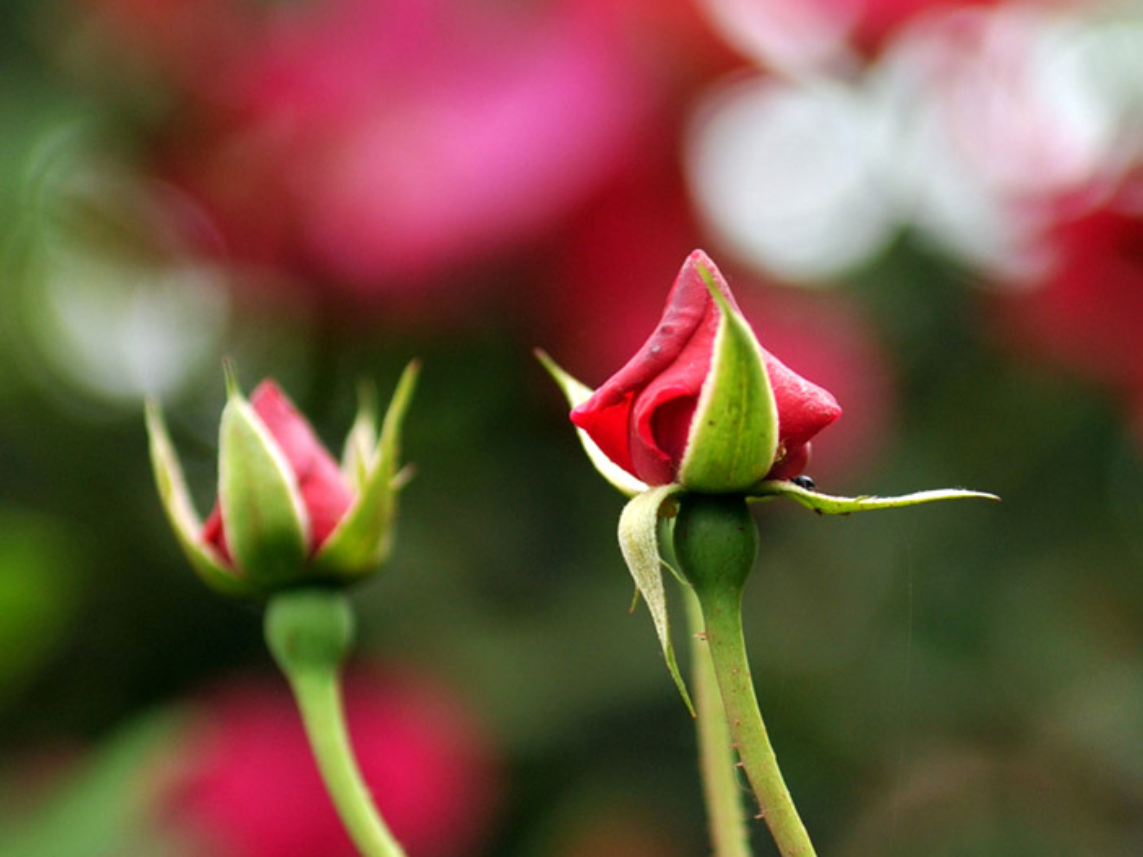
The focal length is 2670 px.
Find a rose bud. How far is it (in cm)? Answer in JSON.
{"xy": [285, 496], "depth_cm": 21.3}
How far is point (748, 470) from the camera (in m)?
0.19
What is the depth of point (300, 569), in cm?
21.9
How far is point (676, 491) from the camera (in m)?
0.19
